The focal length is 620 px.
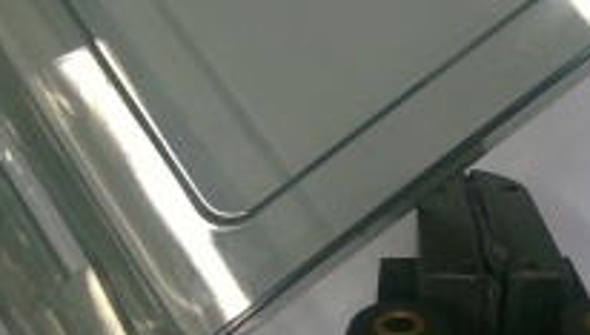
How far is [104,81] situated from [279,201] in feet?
0.120

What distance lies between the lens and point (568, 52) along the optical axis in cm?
11.0

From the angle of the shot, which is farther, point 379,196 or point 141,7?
point 141,7

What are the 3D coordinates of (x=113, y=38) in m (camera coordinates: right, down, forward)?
(-0.035, -0.025, 0.131)

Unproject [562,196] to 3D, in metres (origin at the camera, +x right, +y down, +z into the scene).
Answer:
(0.048, 0.005, 0.106)

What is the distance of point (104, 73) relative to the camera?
12.0 cm

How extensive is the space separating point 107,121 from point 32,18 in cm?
2.8

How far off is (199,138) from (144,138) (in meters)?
0.011

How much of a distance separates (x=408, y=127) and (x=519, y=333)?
0.133 feet

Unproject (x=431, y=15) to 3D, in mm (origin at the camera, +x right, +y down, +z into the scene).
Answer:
(26, -29, 118)

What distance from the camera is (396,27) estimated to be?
0.391 feet

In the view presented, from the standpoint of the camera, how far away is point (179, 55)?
0.128m

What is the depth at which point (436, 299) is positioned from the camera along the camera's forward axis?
0.248ft

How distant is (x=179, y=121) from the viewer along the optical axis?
12.3 cm

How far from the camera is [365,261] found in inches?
3.70

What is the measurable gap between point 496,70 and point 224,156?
53 mm

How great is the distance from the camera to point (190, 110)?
125mm

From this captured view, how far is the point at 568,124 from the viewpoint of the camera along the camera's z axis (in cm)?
10.9

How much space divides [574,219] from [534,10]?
4.1 cm
